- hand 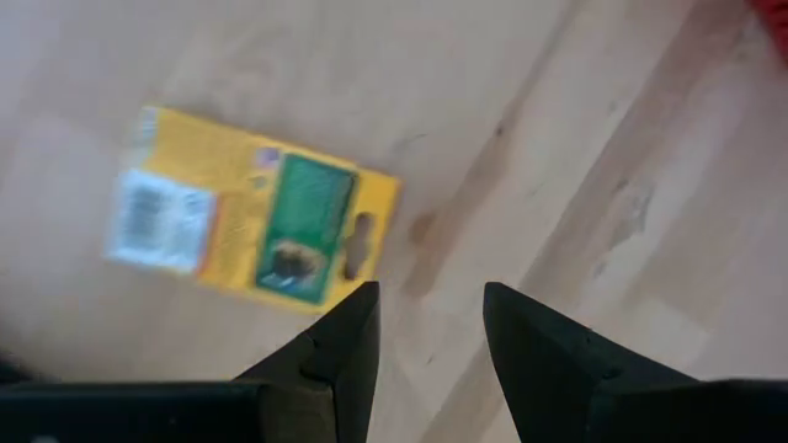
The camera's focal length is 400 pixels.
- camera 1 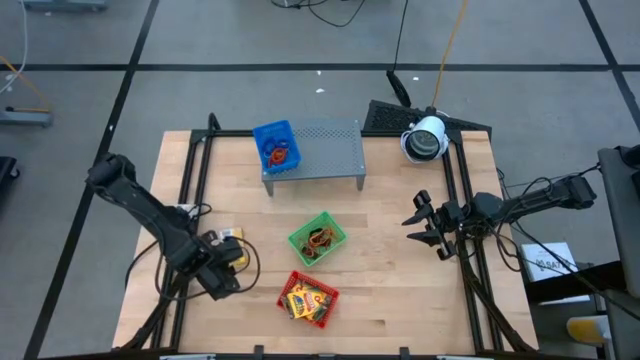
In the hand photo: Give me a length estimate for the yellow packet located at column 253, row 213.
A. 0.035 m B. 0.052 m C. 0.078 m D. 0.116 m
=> D. 0.116 m
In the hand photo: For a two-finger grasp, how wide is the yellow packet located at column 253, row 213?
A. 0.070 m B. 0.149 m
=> A. 0.070 m
